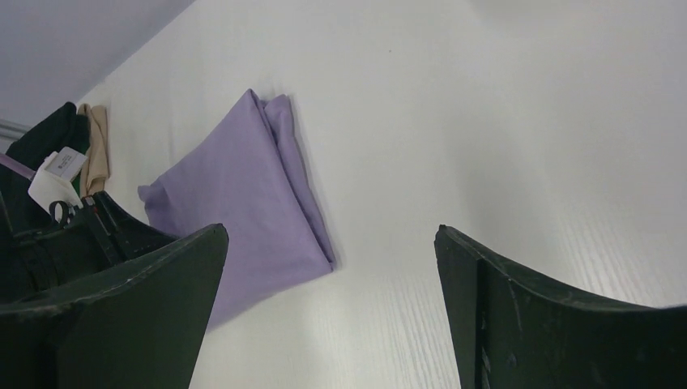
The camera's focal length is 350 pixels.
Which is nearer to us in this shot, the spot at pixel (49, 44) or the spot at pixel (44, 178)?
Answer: Of the spot at pixel (49, 44) and the spot at pixel (44, 178), the shallower in depth is the spot at pixel (44, 178).
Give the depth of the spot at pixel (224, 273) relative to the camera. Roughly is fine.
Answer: The distance from the camera to the spot at pixel (224, 273) comes out to 40 cm.
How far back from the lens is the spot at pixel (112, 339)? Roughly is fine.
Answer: The spot at pixel (112, 339) appears at a camera distance of 8 cm.
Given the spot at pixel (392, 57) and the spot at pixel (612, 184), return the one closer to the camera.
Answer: In the depth comparison of the spot at pixel (392, 57) and the spot at pixel (612, 184), the closer one is the spot at pixel (612, 184).
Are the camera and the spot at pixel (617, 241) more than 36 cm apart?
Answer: No.
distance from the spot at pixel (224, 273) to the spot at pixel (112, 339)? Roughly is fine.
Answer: The real-world distance between the spot at pixel (224, 273) and the spot at pixel (112, 339) is approximately 34 cm.
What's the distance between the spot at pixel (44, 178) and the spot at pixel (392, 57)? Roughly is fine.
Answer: The distance separating the spot at pixel (44, 178) and the spot at pixel (392, 57) is roughly 38 cm.
